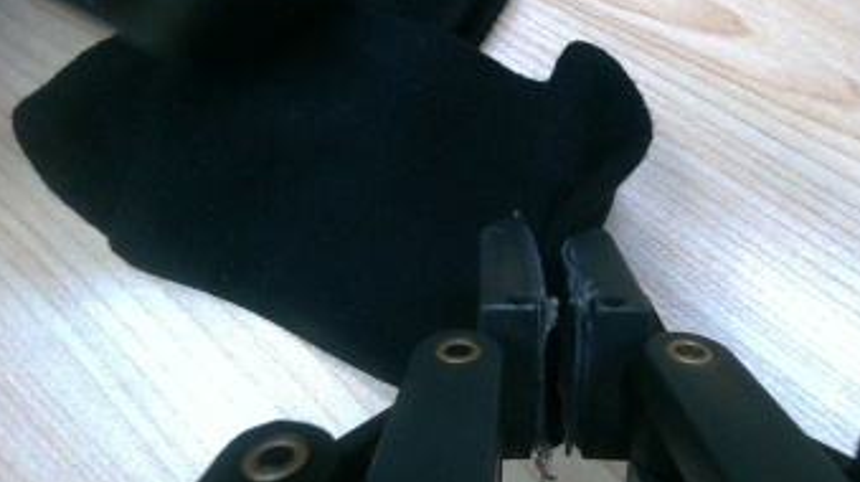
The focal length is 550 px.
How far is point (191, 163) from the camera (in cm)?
12.4
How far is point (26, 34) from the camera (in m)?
0.16
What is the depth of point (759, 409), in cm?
6.0
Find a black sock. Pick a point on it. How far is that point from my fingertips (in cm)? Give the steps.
Where the fingertips would meet: at (529, 272), depth ≈ 11.2 cm
Black sock: at (295, 181), depth ≈ 12.0 cm
Forward = object depth - fingertip depth = 12.0 - 11.2 = 0.8 cm
Right of the fingertips ≈ -5.0 cm
Down from the fingertips ≈ -1.9 cm
Total distance = √(forward² + right² + down²) = √(0.8² + (-5.0)² + (-1.9)²) = 5.4 cm
